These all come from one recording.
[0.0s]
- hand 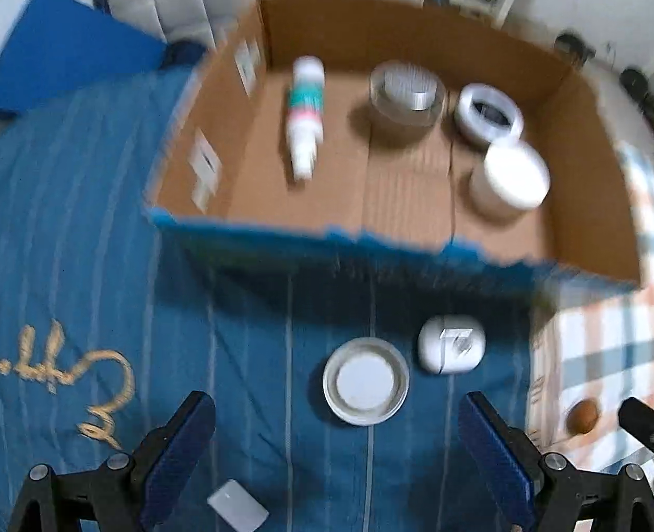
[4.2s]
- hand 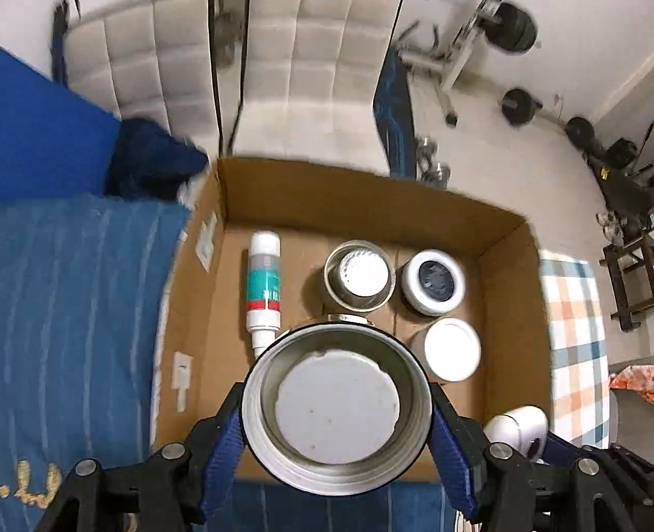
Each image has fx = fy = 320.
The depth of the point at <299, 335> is 105 mm.
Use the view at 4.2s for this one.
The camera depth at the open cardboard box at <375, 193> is 306 mm.
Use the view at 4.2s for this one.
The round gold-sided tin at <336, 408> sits 100 mm from the camera.
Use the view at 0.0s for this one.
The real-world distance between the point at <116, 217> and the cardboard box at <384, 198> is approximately 266 mm.
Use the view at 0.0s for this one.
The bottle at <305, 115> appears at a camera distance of 265 mm.
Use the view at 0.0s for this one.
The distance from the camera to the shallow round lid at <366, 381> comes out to 231 mm.
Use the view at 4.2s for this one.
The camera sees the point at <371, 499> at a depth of 276 mm.
